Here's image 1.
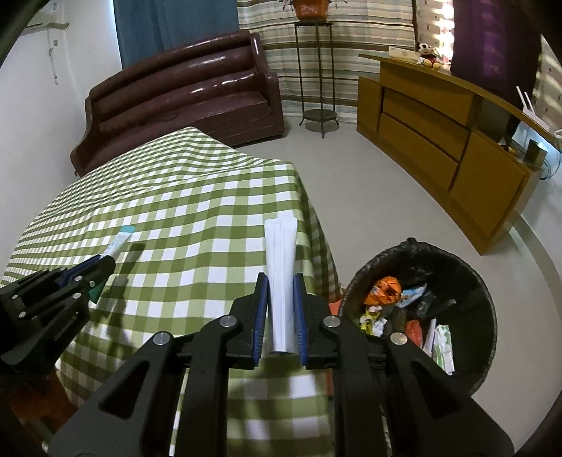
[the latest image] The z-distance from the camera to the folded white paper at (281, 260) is 12.8cm.
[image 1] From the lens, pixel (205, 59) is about 143.3cm away.
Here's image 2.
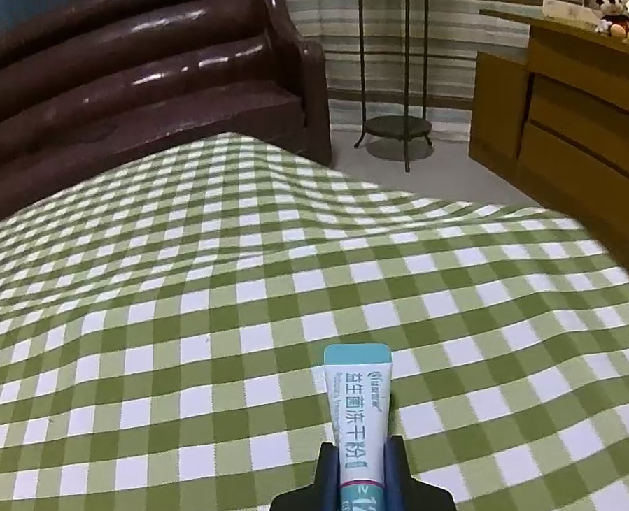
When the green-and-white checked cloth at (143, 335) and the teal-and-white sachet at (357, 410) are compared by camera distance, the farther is the green-and-white checked cloth.
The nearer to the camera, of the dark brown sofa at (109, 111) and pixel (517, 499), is pixel (517, 499).
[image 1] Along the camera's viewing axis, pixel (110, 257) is 14.7cm out.
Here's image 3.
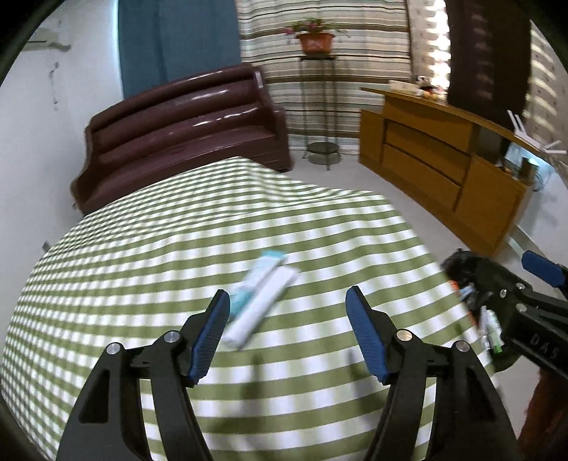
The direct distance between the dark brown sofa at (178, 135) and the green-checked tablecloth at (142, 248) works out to 173.4cm.
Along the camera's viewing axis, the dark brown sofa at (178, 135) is 155.0cm out.
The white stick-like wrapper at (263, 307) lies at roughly 17.7cm from the camera.
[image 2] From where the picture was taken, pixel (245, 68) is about 174.8cm away.
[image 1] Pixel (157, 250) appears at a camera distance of 18.8cm.
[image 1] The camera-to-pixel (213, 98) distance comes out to 158.1cm.
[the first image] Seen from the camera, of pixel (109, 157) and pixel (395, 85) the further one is pixel (109, 157).
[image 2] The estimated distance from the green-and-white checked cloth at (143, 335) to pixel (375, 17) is 187.7cm.
